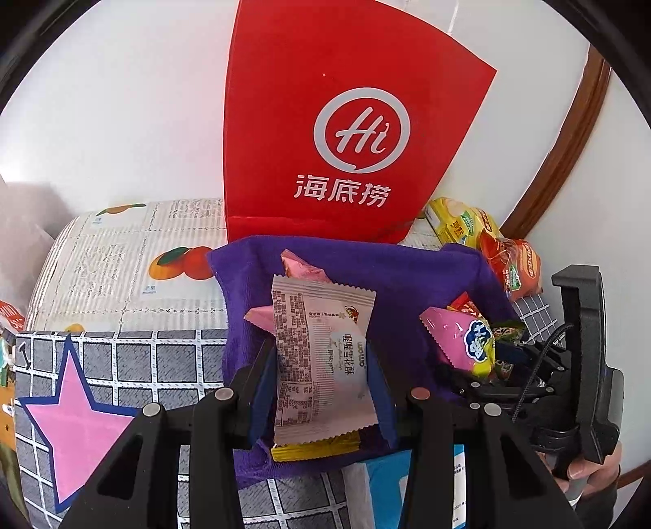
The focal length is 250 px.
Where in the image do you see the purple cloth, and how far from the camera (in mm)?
[391, 273], 286 mm

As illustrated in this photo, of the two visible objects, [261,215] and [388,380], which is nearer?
[388,380]

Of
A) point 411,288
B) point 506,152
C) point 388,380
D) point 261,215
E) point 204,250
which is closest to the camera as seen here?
point 388,380

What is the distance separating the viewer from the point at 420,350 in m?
0.24

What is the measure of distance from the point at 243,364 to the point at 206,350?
0.05m

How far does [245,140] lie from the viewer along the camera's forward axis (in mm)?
168

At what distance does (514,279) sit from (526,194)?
0.35 m

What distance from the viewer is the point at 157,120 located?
0.21 m

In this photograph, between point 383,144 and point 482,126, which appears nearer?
point 383,144

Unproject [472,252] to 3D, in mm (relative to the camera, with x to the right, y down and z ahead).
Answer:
(220, -44, 316)

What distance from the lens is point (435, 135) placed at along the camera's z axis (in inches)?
7.31

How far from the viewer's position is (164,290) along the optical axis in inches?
8.64

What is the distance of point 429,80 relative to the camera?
138 mm

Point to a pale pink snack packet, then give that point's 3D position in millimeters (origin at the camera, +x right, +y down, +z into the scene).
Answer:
(322, 362), at (0, 34, 105)

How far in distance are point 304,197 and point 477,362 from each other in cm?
21.9

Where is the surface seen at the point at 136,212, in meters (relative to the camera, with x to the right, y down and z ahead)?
(-0.257, -0.098, 0.268)

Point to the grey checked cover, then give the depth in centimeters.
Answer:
(122, 366), 15.9 centimeters

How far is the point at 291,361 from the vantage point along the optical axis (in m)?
0.10

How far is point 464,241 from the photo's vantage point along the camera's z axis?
1.100 feet

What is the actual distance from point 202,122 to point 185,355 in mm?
261
